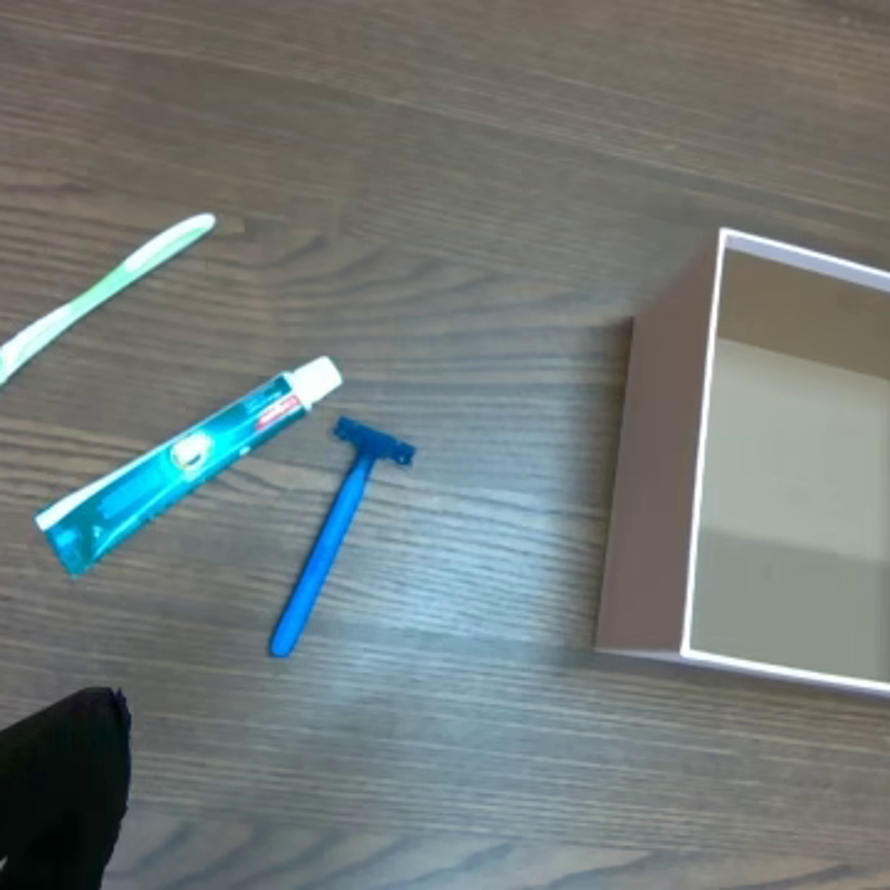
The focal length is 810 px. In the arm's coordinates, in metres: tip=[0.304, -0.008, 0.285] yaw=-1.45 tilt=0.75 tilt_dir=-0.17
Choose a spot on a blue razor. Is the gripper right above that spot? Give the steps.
Blue razor: pixel (377, 446)
Going straight down, the gripper lands at: (358, 673)
Offset right in the image ≈ 0.003 m
Offset up in the image ≈ 0.106 m
Image right, in the arm's axes = (cos(yaw), sin(yaw)) = (cos(-1.45), sin(-1.45)) = (0.121, -0.993)
Image up, in the arm's axes = (-sin(yaw), cos(yaw)) = (0.993, 0.121)
Move = offset right × image right + offset up × image up = 0.003 × (0.121, -0.993) + 0.106 × (0.993, 0.121) = (0.106, 0.010) m
New position = tip + move = (0.304, -0.008) + (0.106, 0.010) = (0.410, 0.002) m
Length of the move = √(0.106² + 0.010²) = 0.106 m
Lined up (within 0.02 m)? 0.106 ≥ 0.02, so no
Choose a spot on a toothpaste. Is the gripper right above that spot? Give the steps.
Toothpaste: pixel (90, 520)
Going straight down, the gripper lands at: (358, 673)
Offset right in the image ≈ -0.121 m
Offset up in the image ≈ 0.065 m
Image right, in the arm's axes = (cos(yaw), sin(yaw)) = (cos(-1.45), sin(-1.45)) = (0.121, -0.993)
Image up, in the arm's axes = (-sin(yaw), cos(yaw)) = (0.993, 0.121)
Move = offset right × image right + offset up × image up = -0.121 × (0.121, -0.993) + 0.065 × (0.993, 0.121) = (0.050, 0.128) m
New position = tip + move = (0.304, -0.008) + (0.050, 0.128) = (0.354, 0.120) m
Length of the move = √(0.050² + 0.128²) = 0.137 m
Lined up (within 0.02 m)? 0.137 ≥ 0.02, so no
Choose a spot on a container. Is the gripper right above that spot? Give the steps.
Container: pixel (836, 557)
Going straight down, the gripper lands at: (358, 673)
Offset right in the image ≈ 0.257 m
Offset up in the image ≈ 0.062 m
Image right, in the arm's axes = (cos(yaw), sin(yaw)) = (cos(-1.45), sin(-1.45)) = (0.121, -0.993)
Image up, in the arm's axes = (-sin(yaw), cos(yaw)) = (0.993, 0.121)
Move = offset right × image right + offset up × image up = 0.257 × (0.121, -0.993) + 0.062 × (0.993, 0.121) = (0.093, -0.248) m
New position = tip + move = (0.304, -0.008) + (0.093, -0.248) = (0.397, -0.256) m
Length of the move = √(0.093² + (-0.248)²) = 0.265 m
Lined up (within 0.02 m)? 0.265 ≥ 0.02, so no
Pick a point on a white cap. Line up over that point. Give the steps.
White cap: pixel (315, 379)
Going straight down, the gripper lands at: (358, 673)
Offset right in the image ≈ -0.029 m
Offset up in the image ≈ 0.134 m
Image right, in the arm's axes = (cos(yaw), sin(yaw)) = (cos(-1.45), sin(-1.45)) = (0.121, -0.993)
Image up, in the arm's axes = (-sin(yaw), cos(yaw)) = (0.993, 0.121)
Move = offset right × image right + offset up × image up = -0.029 × (0.121, -0.993) + 0.134 × (0.993, 0.121) = (0.130, 0.045) m
New position = tip + move = (0.304, -0.008) + (0.130, 0.045) = (0.434, 0.037) m
Length of the move = √(0.130² + 0.045²) = 0.138 m
Lined up already (within 0.02 m)? 0.138 ≥ 0.02, so no
